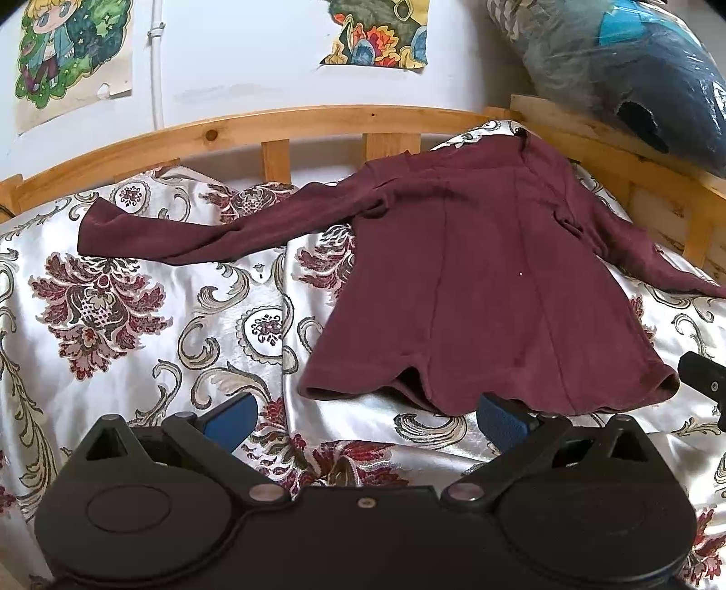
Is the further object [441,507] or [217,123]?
[217,123]

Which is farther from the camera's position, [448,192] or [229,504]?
[448,192]

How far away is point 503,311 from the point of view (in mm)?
345

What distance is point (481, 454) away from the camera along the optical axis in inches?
8.98

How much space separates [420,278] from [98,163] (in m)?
0.536

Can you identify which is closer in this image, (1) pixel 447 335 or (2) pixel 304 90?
(1) pixel 447 335

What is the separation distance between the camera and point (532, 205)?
458 millimetres

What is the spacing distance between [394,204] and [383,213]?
0.097ft

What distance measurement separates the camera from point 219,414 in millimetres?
107

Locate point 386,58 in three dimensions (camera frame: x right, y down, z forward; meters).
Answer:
(0.039, -0.521, 0.550)

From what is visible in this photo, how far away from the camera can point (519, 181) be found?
18.97 inches

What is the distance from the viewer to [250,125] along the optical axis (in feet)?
1.549

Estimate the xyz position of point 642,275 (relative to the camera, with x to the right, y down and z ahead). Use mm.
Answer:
(411, -57, 382)

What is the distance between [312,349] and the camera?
0.301 metres

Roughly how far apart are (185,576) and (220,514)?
16 millimetres

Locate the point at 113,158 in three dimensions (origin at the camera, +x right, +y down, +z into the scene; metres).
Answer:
(-0.409, -0.250, 0.391)

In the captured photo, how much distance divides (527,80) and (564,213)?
0.537m

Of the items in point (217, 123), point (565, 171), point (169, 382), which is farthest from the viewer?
point (565, 171)

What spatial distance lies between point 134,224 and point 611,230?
2.281 feet

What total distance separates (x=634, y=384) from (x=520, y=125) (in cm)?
52.4

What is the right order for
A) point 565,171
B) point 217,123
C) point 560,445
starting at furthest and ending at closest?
point 565,171 > point 217,123 > point 560,445

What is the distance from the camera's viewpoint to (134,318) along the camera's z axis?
29.9 cm

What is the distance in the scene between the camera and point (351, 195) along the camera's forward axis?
0.485m
